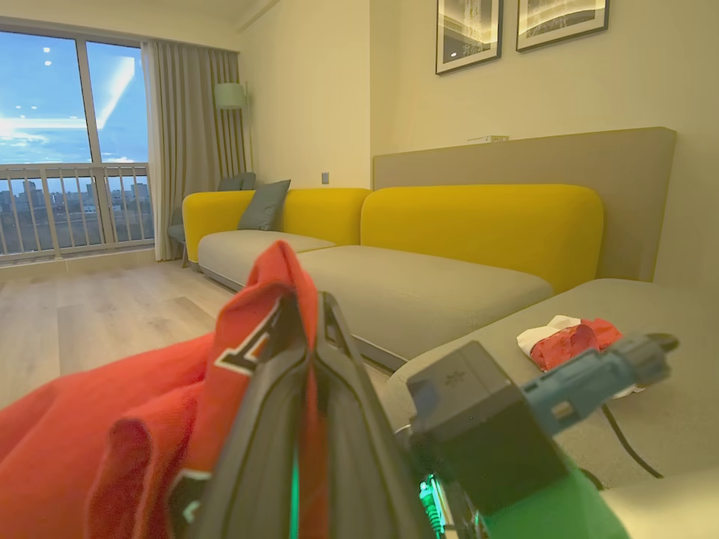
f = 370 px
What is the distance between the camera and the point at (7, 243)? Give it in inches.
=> Roughly 110.0 in.
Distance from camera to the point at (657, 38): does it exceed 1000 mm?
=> Yes.
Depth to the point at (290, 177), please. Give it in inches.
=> Roughly 134.2 in.
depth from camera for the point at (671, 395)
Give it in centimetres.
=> Roughly 58.2 cm.
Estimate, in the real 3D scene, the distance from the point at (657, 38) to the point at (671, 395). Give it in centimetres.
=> Roughly 175.9 cm.
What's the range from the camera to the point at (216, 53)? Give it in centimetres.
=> Roughly 348.6 cm.
